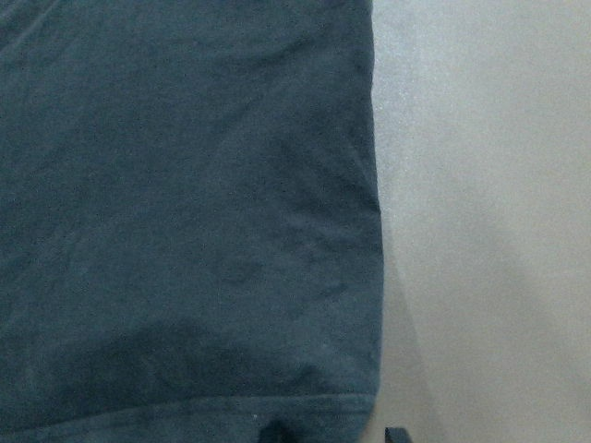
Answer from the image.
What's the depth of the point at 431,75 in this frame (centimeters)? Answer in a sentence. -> The distance from the camera to the point at 431,75 is 22.2 cm.
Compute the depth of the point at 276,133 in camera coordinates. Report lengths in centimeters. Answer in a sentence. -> Looking through the camera, the point at 276,133 is about 20.9 cm away.
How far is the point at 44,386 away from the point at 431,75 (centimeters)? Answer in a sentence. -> The direct distance between the point at 44,386 and the point at 431,75 works out to 22.8 cm.
